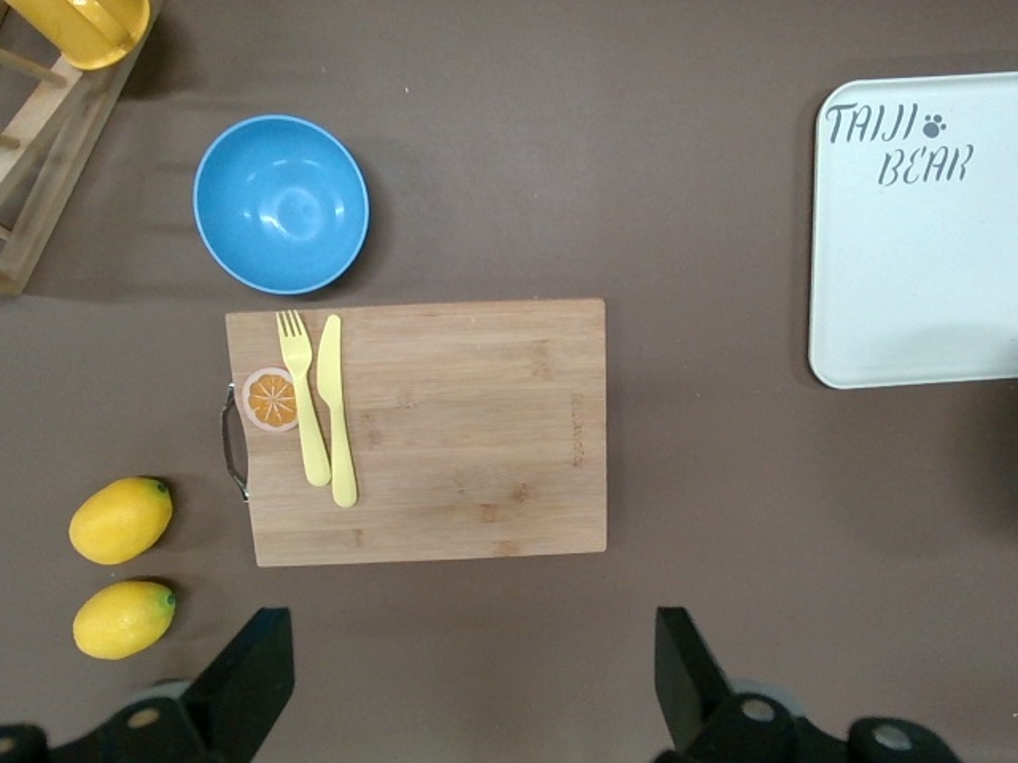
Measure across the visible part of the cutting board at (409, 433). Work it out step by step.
Actual size ≈ 32.3 cm
Edge pixels: (246, 439), (605, 426)
Size in the image = √((605 − 246)² + (439 − 426)²) = 359 px
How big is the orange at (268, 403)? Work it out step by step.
Actual size ≈ 5.5 cm
Edge pixels: (266, 367), (270, 429)
Size in the image = √((270 − 266)² + (429 − 367)²) = 62 px
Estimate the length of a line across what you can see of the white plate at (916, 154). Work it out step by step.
Actual size ≈ 26.5 cm
Edge pixels: (913, 78), (913, 382)
Size in the image = 382 − 78 = 304 px
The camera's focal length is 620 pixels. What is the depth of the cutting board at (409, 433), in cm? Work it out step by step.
Distance = focal length × actual size / size in the image = 620 × 32.3 / 359 = 55.8 cm
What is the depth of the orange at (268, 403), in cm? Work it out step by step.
Distance = focal length × actual size / size in the image = 620 × 5.5 / 62 = 55.0 cm
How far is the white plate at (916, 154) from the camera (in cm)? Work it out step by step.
Distance = focal length × actual size / size in the image = 620 × 26.5 / 304 = 54.0 cm
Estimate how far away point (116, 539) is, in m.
0.517
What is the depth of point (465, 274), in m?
0.542
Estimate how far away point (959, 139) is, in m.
0.531
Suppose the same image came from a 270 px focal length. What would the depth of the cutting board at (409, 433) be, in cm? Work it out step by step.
Distance = focal length × actual size / size in the image = 270 × 32.3 / 359 = 24.3 cm
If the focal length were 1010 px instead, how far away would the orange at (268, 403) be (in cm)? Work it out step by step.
Distance = focal length × actual size / size in the image = 1010 × 5.5 / 62 = 89.6 cm
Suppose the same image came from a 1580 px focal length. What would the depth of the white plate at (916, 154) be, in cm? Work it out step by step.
Distance = focal length × actual size / size in the image = 1580 × 26.5 / 304 = 137.7 cm
